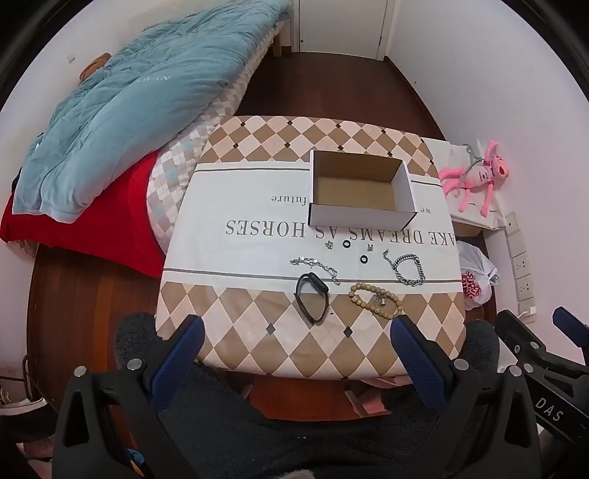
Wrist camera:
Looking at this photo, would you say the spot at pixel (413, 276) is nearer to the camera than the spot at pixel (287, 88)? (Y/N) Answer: Y
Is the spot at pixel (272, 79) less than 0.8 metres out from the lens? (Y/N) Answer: N
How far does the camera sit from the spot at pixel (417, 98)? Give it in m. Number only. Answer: 1.222
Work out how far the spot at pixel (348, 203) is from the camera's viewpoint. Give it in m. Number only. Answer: 0.411
